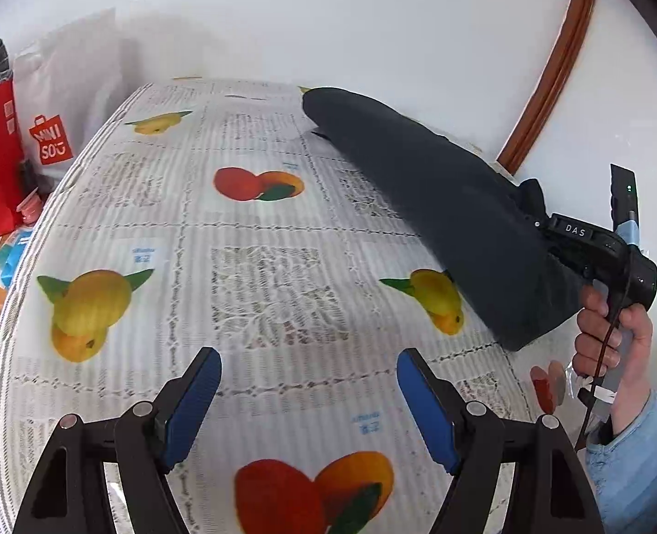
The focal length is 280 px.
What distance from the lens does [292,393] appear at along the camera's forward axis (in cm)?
13.4

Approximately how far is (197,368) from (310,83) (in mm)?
569

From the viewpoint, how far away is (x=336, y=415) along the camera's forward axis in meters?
0.133

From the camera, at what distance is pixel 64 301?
0.367 ft

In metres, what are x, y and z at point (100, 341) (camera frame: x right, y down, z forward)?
(-0.119, 0.038, 0.110)

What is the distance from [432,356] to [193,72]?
0.576 meters

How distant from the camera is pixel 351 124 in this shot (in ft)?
0.916

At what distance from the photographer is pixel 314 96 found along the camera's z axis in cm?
30.6

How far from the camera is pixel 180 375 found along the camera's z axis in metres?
0.119

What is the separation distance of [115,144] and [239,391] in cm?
27.7

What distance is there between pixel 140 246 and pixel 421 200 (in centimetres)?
22.8

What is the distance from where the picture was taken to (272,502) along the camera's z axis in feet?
0.308

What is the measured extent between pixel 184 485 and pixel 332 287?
14.7 centimetres

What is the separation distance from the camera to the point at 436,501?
0.111 m

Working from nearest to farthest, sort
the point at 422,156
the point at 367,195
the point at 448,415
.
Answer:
the point at 448,415 → the point at 422,156 → the point at 367,195

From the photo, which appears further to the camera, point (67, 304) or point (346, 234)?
point (346, 234)

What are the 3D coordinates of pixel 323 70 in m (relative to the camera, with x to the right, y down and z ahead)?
(-0.003, -0.395, 0.469)

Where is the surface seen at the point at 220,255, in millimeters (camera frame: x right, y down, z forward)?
(-70, -8, 175)

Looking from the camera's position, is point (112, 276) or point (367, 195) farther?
point (367, 195)

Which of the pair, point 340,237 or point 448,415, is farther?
point 340,237

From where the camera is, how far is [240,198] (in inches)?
8.57

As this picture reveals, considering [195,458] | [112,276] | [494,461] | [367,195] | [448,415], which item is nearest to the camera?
[494,461]

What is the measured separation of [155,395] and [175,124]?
29.2 centimetres
